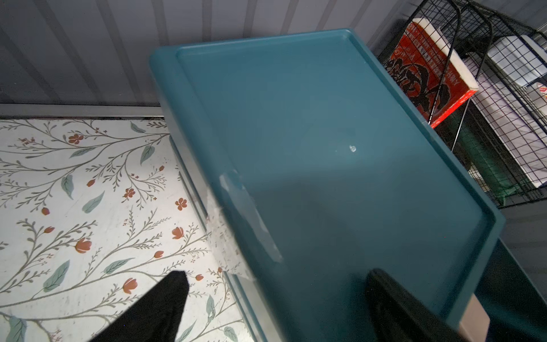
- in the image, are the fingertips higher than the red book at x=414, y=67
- No.
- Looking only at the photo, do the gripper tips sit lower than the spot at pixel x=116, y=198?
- Yes.
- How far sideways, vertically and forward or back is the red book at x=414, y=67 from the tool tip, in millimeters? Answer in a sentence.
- I can touch the red book at x=414, y=67 with my fingertips by moving 230 millimeters right, 88 millimeters up and 284 millimeters forward.
